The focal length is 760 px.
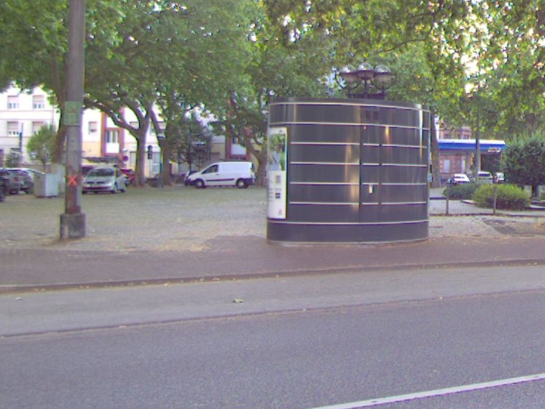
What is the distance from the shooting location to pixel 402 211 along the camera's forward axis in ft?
49.5

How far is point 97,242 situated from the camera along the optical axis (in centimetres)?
1532

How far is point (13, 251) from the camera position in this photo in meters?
14.0

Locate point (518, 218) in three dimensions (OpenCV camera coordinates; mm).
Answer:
(6330, 400, 18967)

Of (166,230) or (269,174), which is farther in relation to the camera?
(166,230)

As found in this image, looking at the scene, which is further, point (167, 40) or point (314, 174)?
point (167, 40)

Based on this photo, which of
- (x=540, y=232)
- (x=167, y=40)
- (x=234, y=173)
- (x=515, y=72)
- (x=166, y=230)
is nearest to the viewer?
(x=540, y=232)

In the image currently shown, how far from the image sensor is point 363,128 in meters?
14.6

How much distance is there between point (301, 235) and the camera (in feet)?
48.5

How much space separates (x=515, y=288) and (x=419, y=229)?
545 cm

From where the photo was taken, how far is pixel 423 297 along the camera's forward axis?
9858mm

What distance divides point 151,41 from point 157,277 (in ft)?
99.9

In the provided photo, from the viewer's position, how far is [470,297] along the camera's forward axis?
9631 mm

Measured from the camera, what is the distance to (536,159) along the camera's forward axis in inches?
1459

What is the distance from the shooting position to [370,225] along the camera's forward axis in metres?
14.8

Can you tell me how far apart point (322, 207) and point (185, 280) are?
3.86 meters

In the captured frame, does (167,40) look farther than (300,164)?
Yes

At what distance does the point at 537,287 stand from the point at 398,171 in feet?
17.2

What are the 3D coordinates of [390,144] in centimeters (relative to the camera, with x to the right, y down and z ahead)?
(230, -114, 1486)

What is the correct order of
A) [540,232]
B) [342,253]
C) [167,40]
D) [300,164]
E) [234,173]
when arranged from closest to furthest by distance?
[342,253] → [300,164] → [540,232] → [167,40] → [234,173]

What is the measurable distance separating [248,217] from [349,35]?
692cm

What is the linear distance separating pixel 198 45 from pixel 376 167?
31.9 m

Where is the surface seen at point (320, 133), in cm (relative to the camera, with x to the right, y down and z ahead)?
(92, -129, 1462)
